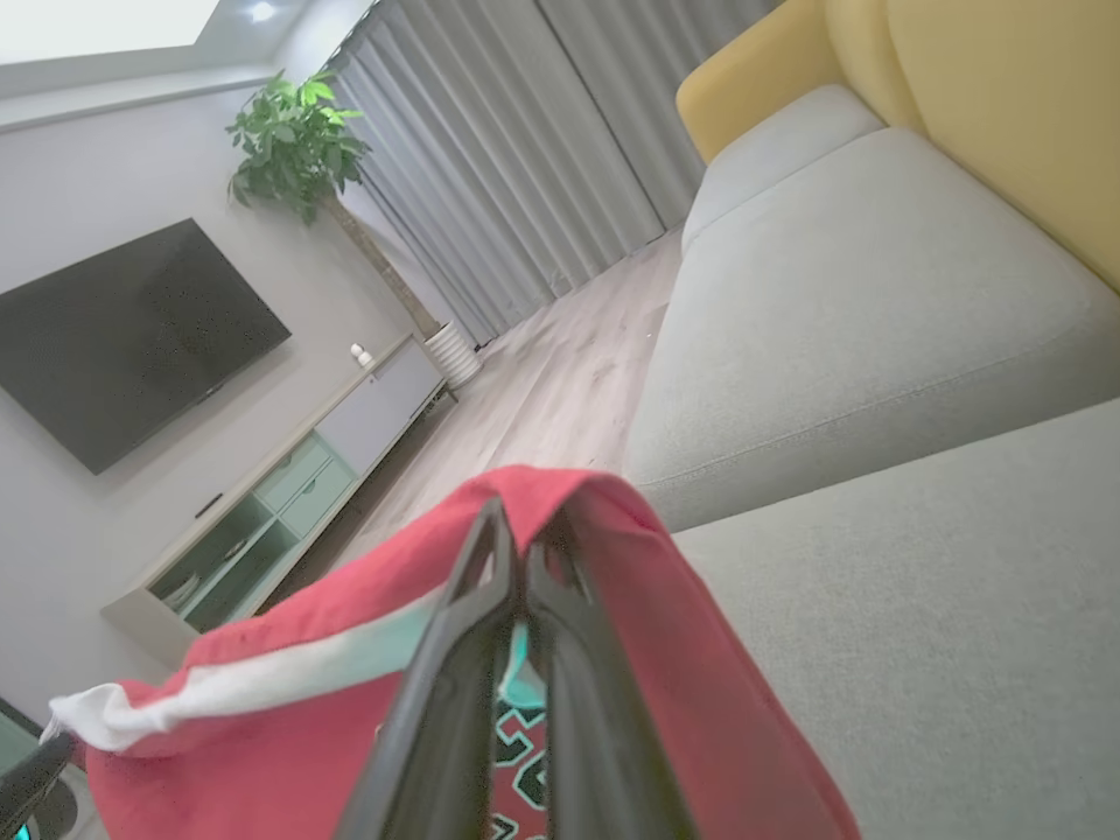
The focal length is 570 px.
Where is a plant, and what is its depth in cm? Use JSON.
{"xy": [288, 130], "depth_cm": 316.2}
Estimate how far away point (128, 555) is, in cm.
221.8
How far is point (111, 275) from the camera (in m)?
2.459
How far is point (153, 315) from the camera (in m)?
2.546
